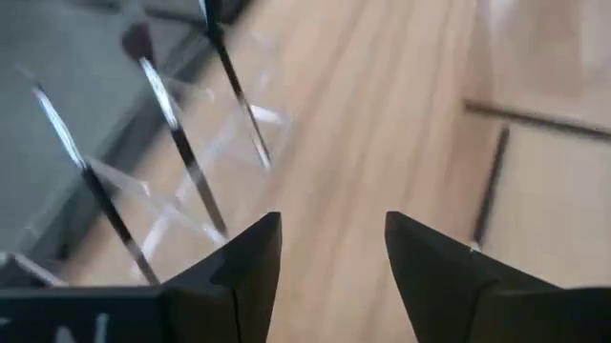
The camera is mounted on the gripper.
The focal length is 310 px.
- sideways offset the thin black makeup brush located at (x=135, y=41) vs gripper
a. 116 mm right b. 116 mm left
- b. 116 mm left
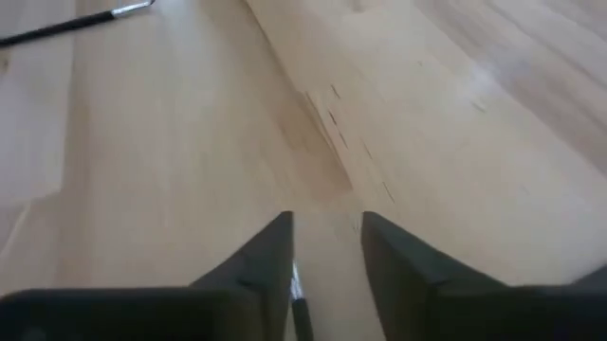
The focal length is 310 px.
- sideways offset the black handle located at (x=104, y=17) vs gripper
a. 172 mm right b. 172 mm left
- b. 172 mm left
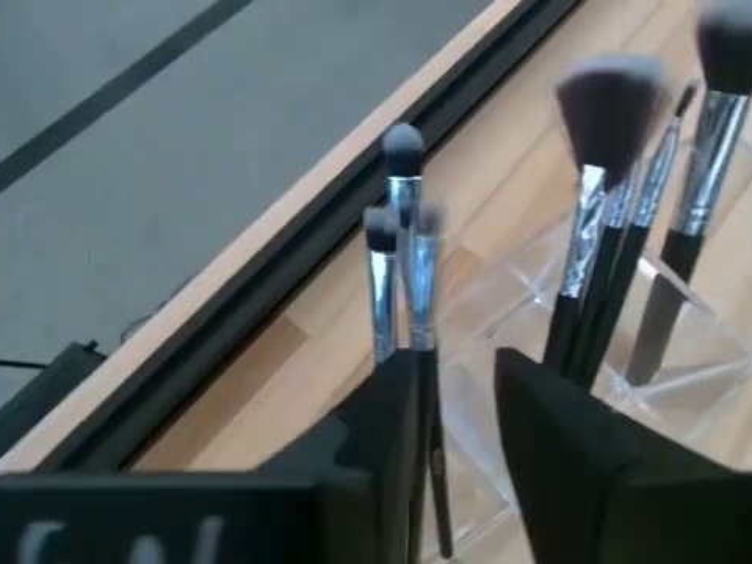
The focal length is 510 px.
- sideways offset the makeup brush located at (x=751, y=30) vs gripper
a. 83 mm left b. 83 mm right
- b. 83 mm right
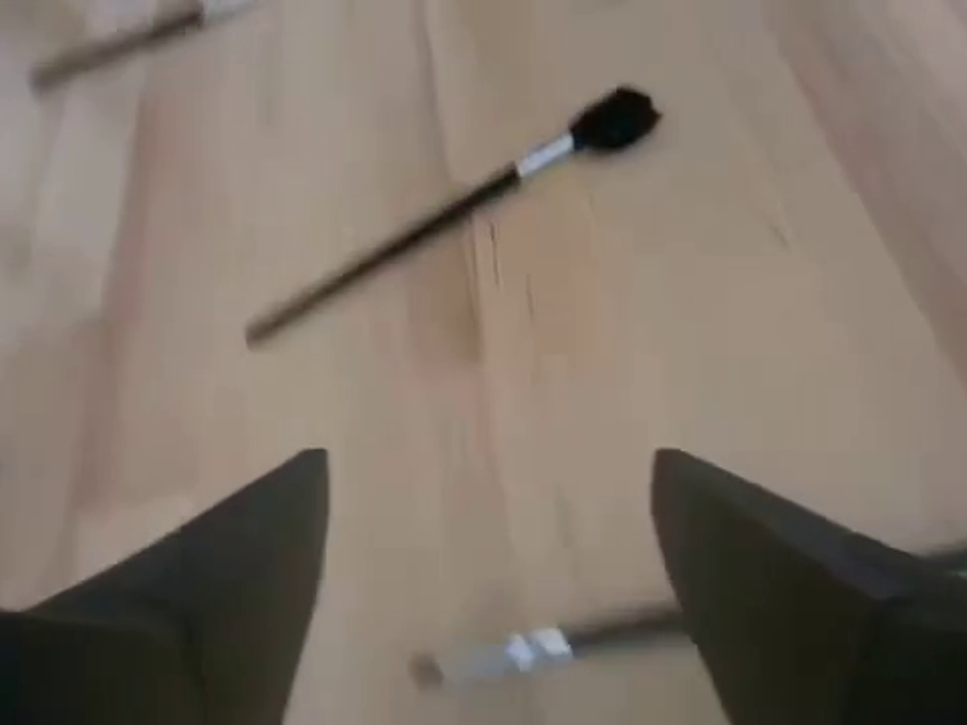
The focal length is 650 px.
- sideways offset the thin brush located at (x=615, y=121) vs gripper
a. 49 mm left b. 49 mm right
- b. 49 mm right
